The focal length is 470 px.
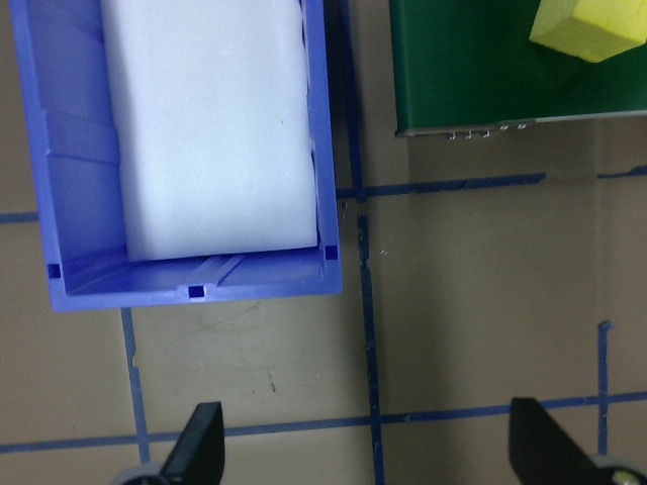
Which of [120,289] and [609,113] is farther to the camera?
[609,113]

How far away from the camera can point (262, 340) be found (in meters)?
0.47

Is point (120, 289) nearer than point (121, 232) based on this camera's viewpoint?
Yes

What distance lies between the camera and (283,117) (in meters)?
0.42

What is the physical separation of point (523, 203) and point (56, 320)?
47.7cm

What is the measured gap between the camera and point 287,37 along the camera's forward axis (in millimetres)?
409

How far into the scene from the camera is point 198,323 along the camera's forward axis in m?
0.47

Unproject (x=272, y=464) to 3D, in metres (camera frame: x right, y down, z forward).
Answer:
(-0.058, 0.232, 0.491)

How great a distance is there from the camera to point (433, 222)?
1.508 feet

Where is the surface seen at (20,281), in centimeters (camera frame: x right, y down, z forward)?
(-30.3, 3.8, 46.0)

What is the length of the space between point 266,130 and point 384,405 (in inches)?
11.78

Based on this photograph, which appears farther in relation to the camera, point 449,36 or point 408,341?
point 408,341

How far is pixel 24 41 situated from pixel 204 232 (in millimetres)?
193

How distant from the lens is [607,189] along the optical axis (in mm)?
459

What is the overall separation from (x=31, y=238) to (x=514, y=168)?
18.66 inches

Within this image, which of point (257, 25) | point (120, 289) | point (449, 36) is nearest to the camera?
point (120, 289)

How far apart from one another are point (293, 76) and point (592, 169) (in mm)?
301

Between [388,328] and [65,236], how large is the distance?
0.30 metres

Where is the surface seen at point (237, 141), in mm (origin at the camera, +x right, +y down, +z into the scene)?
(-81, -91, 419)

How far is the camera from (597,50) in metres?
0.36

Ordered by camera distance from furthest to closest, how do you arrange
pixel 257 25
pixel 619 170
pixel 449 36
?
pixel 619 170 > pixel 257 25 > pixel 449 36

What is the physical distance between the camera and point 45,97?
318mm

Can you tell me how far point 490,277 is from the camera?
46.8 cm
